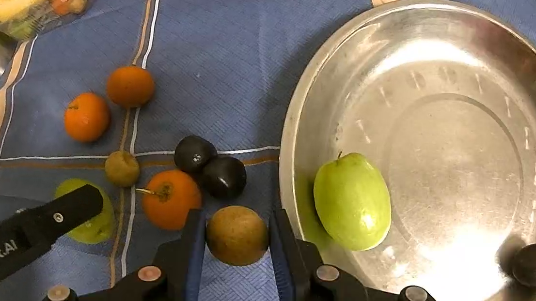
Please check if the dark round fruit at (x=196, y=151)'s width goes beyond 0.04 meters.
No
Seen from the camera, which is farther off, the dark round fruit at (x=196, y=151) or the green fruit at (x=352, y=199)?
The dark round fruit
